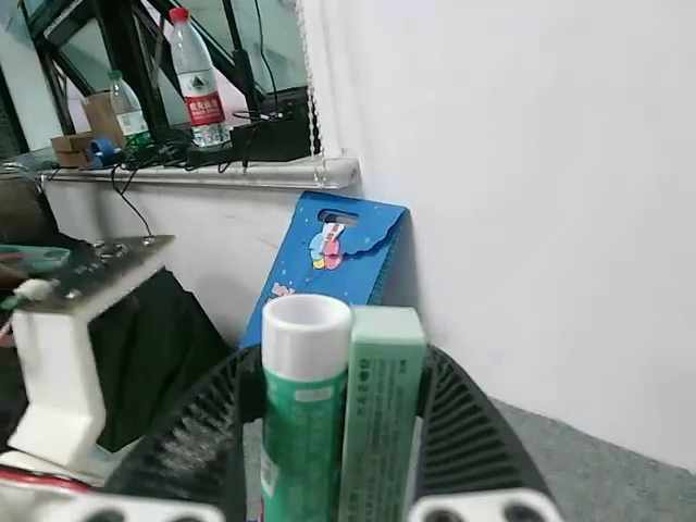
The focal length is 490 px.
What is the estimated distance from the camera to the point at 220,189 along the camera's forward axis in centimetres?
90.7

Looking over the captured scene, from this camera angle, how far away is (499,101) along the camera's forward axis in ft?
1.425

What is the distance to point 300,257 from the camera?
2.088 ft

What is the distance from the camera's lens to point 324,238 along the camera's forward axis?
614 mm

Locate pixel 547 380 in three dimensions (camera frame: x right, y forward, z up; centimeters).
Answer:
(18.9, 49.2, -11.8)

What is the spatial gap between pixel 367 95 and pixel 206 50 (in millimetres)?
533

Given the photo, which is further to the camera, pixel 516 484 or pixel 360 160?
pixel 360 160

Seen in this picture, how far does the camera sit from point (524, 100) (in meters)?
0.418

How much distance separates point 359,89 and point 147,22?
1.244 m

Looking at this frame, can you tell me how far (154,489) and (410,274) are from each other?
51.7 centimetres

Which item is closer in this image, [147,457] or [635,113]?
[147,457]

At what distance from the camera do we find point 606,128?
37.9cm

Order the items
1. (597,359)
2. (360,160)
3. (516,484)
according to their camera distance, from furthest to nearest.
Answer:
(360,160)
(597,359)
(516,484)

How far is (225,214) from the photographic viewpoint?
0.926 m

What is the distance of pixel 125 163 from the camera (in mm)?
1272

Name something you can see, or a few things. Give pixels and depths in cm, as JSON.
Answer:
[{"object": "blue gift bag", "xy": [326, 262], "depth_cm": 59.7}, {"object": "glue stick", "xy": [303, 423], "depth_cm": 11.5}, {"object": "white wall", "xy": [521, 162], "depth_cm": 43.8}, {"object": "slim green box", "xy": [380, 414], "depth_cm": 11.7}]

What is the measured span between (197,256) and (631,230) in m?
0.903

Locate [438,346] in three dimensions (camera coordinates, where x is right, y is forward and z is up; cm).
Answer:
(9.6, 58.9, -10.2)
